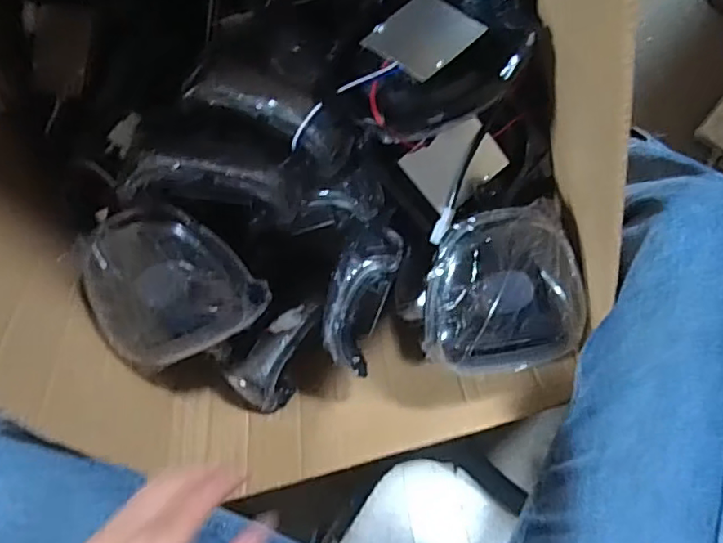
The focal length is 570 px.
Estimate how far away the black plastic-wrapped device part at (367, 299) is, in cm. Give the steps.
Endpoints: (381, 224), (336, 365)
Actual size ~ 12.2 cm
Apparent size = sqrt((381 - 336)**2 + (365 - 224)**2) = 148 px
Distance = focal length * actual size / apparent size = 570 * 12.2 / 148 = 47.0 cm
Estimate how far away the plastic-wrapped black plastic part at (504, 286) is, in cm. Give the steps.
Endpoints: (504, 207), (504, 372)
Actual size ~ 12.7 cm
Apparent size = 372 - 207 = 165 px
Distance = focal length * actual size / apparent size = 570 * 12.7 / 165 = 43.9 cm
